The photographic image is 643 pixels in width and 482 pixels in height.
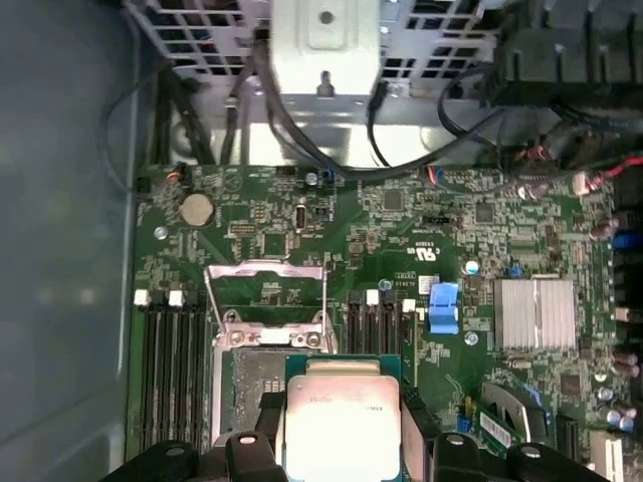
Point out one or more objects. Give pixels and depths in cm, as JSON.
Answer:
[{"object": "cpu cover", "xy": [263, 269], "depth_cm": 19.9}]

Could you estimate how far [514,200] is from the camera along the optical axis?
0.253 meters

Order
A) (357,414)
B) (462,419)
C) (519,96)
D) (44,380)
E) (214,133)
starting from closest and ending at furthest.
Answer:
(357,414) → (44,380) → (519,96) → (462,419) → (214,133)

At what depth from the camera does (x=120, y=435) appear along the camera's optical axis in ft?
0.778

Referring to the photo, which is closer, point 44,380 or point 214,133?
point 44,380

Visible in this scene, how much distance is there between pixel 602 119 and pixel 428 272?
0.120m

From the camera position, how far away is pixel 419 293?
0.248 m

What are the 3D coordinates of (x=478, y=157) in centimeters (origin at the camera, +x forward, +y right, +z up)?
(26.7, 10.7, 5.9)

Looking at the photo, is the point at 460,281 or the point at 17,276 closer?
the point at 17,276

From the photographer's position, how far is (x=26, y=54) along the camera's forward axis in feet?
0.504

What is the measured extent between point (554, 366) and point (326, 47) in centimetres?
22.6

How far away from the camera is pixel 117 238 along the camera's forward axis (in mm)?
232

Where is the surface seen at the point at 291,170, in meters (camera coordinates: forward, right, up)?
(0.251, -0.017, 0.047)

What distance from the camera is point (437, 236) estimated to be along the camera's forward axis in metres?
0.251

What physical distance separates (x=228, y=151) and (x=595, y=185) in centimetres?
24.0

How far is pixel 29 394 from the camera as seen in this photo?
163 millimetres

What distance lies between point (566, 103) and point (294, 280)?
0.176 meters

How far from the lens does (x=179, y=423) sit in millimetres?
240
